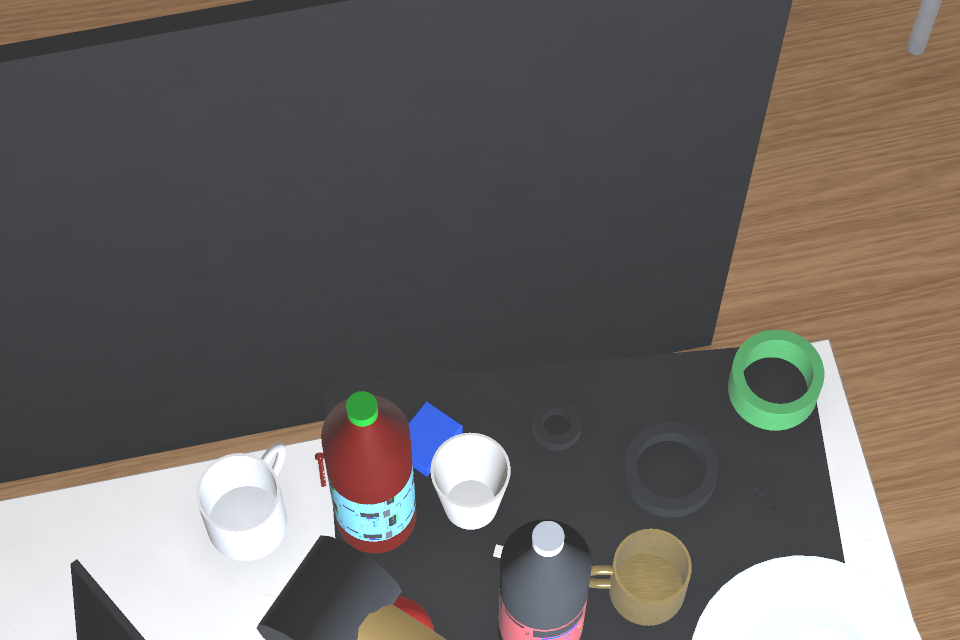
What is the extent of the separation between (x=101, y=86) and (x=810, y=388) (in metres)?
0.821

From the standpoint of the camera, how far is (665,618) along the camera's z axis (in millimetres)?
2320

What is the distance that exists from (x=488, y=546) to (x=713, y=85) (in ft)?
1.951

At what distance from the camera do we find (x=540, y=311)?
9.825 ft

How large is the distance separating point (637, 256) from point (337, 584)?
1227 mm

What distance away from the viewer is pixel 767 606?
2.332m

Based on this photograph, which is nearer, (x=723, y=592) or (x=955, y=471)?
(x=723, y=592)

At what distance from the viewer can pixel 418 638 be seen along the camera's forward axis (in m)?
1.768

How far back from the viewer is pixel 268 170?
248.6 centimetres

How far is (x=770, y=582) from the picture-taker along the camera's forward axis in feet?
7.667

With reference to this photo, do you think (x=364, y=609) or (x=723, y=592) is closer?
(x=364, y=609)

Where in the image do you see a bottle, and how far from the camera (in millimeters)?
(543, 582), 2079 millimeters

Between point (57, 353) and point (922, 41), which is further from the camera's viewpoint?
point (922, 41)

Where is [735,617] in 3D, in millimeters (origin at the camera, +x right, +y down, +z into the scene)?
(269, 314, 2323)

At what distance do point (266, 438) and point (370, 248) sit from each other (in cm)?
55.2

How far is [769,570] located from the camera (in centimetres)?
234.0

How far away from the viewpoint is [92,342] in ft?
9.158

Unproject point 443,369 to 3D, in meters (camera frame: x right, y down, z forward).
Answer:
(-0.051, 0.070, 3.106)
